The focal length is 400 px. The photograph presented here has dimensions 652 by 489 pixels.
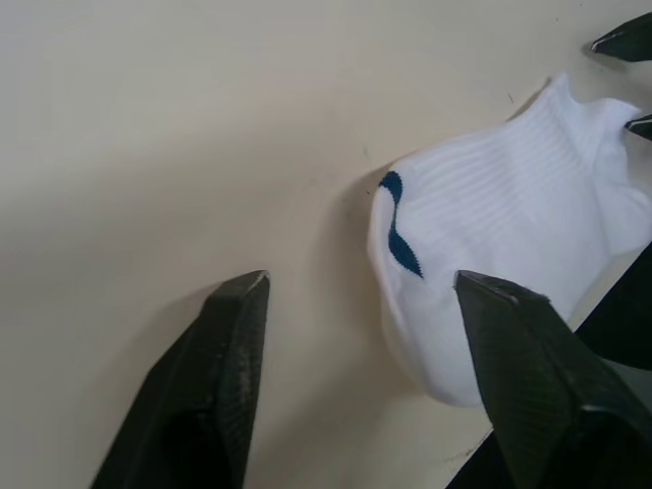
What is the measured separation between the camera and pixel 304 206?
4.58 inches

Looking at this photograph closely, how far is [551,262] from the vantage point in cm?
17.2

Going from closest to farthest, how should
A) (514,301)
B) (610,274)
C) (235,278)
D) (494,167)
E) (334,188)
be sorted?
(514,301), (235,278), (334,188), (494,167), (610,274)

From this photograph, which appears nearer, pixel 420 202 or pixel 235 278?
pixel 235 278

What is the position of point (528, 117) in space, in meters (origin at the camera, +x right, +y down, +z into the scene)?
(0.095, -0.059, 0.187)

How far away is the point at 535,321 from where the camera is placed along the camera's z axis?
0.229 ft

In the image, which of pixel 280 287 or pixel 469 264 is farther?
pixel 469 264

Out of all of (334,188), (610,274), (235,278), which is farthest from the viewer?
(610,274)

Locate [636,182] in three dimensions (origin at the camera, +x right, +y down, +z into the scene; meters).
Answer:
(0.187, -0.037, 0.238)

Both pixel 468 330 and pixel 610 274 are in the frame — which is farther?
pixel 610 274

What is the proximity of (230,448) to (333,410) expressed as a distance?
5.0 centimetres

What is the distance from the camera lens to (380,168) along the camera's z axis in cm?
13.2

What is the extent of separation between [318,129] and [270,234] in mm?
38

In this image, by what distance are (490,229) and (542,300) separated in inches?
3.26

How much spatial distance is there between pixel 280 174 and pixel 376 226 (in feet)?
0.10

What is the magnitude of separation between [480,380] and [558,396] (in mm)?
28

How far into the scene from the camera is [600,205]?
214 millimetres

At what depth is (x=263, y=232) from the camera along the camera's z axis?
109 millimetres

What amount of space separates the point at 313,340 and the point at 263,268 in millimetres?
24

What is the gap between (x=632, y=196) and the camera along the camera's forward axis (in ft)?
0.75

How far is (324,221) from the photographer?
118 millimetres

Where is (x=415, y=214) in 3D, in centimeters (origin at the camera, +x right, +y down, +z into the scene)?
(3.0, -1.0, 13.4)

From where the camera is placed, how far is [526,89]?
0.20 metres
